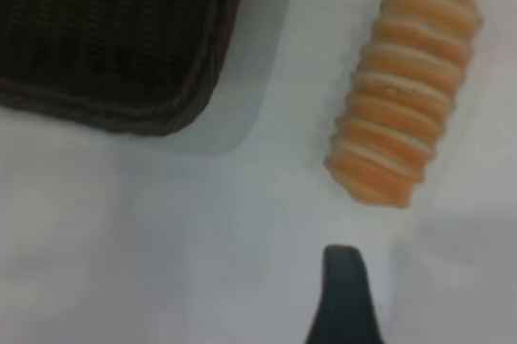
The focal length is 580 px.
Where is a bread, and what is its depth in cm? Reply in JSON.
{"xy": [409, 77], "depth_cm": 34.2}
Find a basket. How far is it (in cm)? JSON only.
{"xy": [93, 12], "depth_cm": 43.8}
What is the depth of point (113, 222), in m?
0.407
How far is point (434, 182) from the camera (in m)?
0.366
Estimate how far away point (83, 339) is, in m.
0.398
